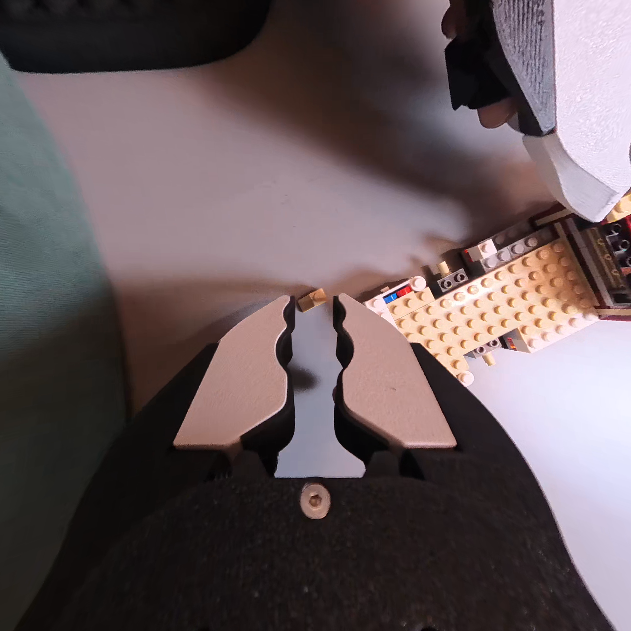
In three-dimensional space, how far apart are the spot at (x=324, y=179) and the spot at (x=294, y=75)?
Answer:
64 mm
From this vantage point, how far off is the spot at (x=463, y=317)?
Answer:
140 mm
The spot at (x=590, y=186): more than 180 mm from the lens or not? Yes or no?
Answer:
no
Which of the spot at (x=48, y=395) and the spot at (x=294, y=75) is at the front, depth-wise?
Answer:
the spot at (x=48, y=395)
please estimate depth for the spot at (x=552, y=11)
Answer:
70 mm
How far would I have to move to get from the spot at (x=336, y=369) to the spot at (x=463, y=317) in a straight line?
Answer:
75 mm
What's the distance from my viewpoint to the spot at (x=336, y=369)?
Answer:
160 mm
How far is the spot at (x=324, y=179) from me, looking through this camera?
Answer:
158 mm
